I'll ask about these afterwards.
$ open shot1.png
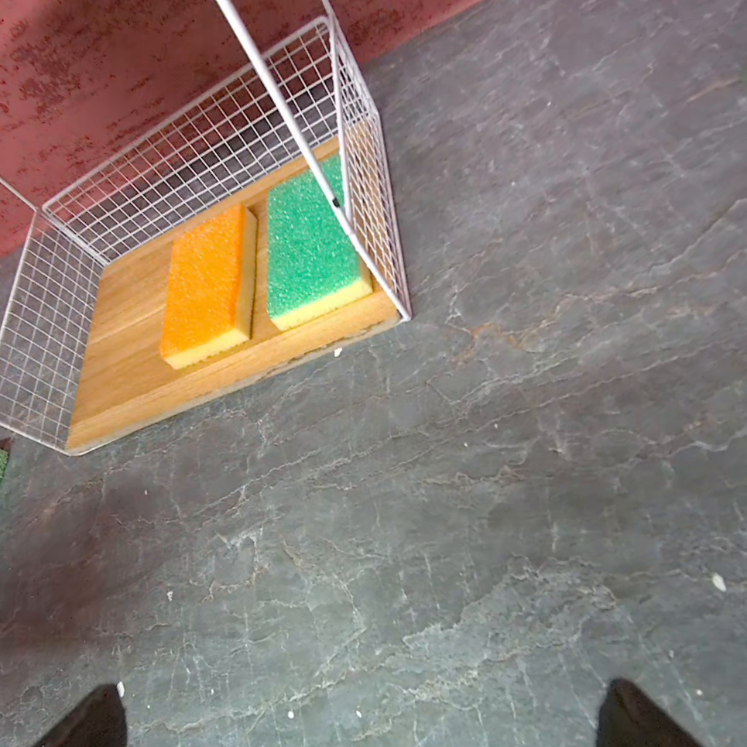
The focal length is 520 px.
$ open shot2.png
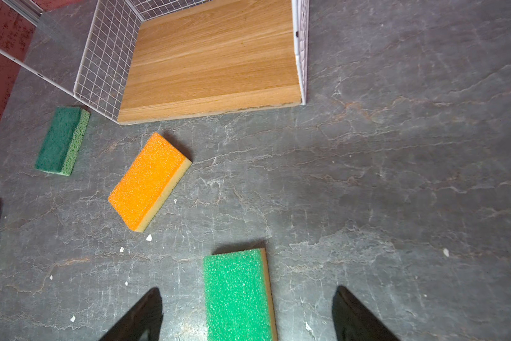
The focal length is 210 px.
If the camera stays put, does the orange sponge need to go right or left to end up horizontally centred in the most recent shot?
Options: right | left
right
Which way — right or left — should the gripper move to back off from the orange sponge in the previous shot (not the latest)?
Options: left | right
right
